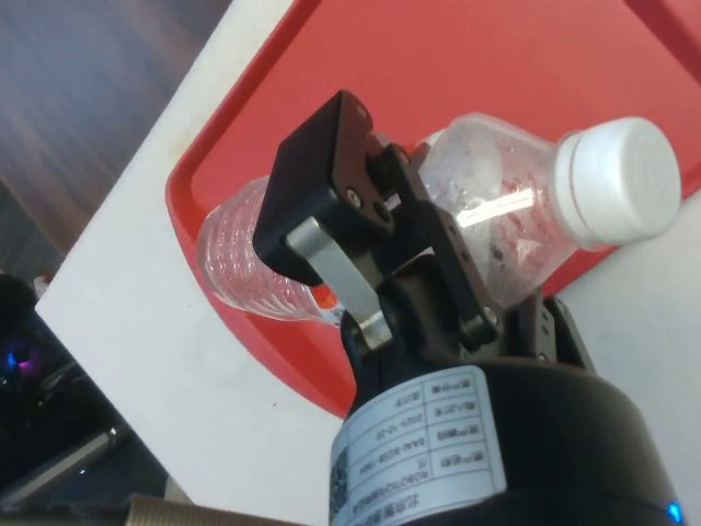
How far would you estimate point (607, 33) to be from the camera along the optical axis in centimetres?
38.6

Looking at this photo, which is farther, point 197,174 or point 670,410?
point 197,174

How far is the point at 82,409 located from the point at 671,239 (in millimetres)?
1356

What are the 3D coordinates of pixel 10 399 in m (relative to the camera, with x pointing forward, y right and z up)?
(1.373, -0.698, -0.253)

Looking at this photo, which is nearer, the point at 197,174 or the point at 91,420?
the point at 197,174

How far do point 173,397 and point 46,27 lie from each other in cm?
35.0

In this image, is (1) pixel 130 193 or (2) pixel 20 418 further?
(2) pixel 20 418

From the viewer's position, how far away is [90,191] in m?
0.631

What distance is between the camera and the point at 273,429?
0.585 m

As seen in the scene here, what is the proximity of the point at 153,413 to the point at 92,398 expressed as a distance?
0.940 metres

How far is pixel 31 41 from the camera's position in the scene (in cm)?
60.6

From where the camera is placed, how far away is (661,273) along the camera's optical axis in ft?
1.352

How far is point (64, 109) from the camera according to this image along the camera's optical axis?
0.616 meters

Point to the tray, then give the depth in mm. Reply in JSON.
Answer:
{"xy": [460, 65], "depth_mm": 426}

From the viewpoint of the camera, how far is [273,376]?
57.0cm

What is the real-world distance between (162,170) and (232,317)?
13.9cm

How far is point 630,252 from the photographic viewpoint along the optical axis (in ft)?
1.365

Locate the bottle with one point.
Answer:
[493,209]

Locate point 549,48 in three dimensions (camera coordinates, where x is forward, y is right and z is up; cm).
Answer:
(40.2, 11.8, 13.6)
